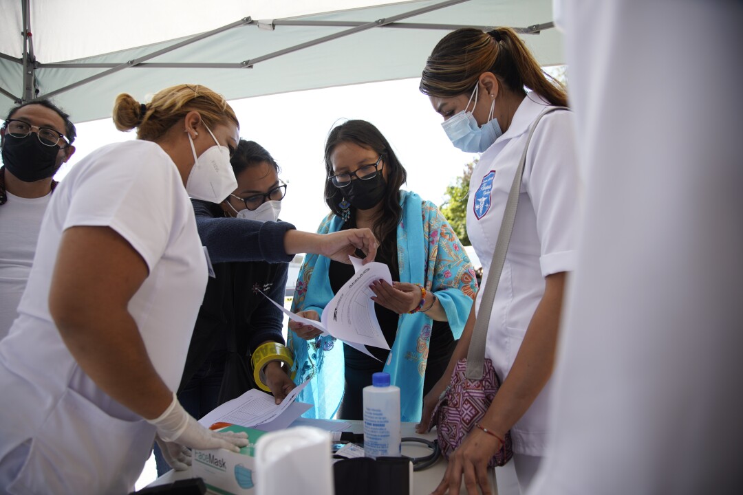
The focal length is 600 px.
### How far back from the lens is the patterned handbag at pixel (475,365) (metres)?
1.135m.

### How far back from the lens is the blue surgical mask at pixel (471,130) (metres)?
1.335m.

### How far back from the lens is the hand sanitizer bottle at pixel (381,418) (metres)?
1.072m.

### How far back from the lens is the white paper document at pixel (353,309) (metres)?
1.460m.

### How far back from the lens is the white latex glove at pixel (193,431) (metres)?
0.976m.

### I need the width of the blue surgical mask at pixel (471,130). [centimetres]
14.8cm.

